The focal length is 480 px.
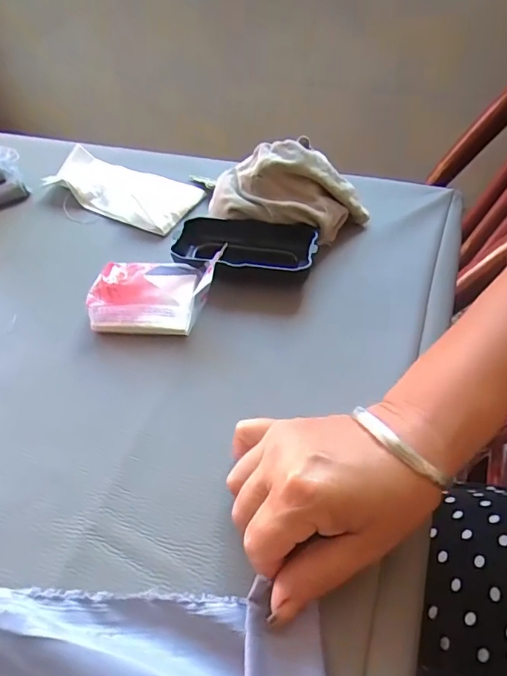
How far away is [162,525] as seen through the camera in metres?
0.270

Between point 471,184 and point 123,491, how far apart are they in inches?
33.07

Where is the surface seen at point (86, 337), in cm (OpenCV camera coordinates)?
(-12.5, 0.0, 36.0)

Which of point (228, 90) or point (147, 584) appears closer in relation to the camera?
point (147, 584)

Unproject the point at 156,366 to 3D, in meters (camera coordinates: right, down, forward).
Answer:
(-0.069, 0.020, 0.342)

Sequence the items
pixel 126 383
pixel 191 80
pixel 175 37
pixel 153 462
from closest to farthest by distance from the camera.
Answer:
pixel 153 462, pixel 126 383, pixel 175 37, pixel 191 80

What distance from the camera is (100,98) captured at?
1.583m

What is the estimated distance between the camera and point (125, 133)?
1.768 metres

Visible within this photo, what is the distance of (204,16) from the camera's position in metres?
1.100

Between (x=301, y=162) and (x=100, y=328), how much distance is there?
0.202m

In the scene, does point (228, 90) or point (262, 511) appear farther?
point (228, 90)

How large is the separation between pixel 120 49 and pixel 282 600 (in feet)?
4.947

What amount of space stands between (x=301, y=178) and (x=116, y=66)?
131.9cm

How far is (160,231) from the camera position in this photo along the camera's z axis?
426mm

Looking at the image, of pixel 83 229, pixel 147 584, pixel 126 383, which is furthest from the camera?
pixel 83 229

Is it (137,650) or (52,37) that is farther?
(52,37)

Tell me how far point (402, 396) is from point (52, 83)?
5.768 ft

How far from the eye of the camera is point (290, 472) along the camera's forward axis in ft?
0.700

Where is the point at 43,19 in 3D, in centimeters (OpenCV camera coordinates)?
(-58.8, -89.1, 134.2)

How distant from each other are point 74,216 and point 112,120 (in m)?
1.443

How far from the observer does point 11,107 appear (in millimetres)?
1715

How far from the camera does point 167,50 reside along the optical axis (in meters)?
1.307

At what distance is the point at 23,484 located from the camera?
289 mm
